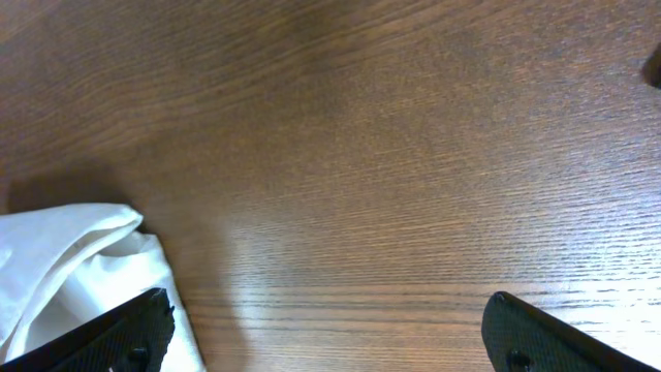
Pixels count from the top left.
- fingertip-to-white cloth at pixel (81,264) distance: 0.238 m
